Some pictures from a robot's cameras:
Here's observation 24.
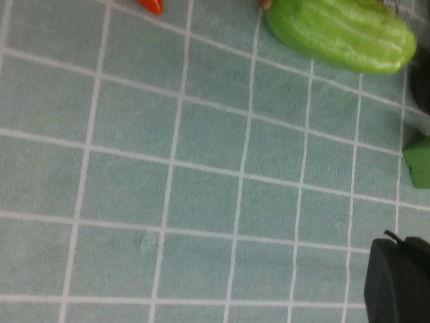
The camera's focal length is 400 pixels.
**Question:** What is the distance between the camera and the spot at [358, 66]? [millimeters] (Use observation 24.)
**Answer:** 277 millimeters

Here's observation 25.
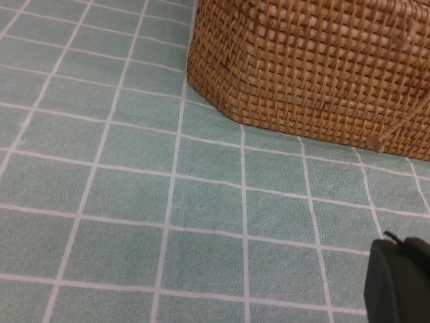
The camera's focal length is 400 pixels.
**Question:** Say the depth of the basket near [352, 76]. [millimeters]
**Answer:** 274 millimeters

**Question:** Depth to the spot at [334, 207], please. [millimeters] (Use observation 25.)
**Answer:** 284 millimeters

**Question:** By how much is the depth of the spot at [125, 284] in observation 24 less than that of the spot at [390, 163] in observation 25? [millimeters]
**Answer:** 103 millimeters

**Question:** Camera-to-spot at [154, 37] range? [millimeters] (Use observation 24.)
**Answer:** 250 millimeters

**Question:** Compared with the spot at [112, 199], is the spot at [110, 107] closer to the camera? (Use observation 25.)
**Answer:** No

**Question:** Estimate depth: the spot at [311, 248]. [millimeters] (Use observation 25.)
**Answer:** 253 millimeters

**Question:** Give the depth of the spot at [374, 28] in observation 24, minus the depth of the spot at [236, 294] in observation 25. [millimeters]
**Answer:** 44 millimeters

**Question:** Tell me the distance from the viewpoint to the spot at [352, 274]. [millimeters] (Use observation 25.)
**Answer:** 245 millimeters

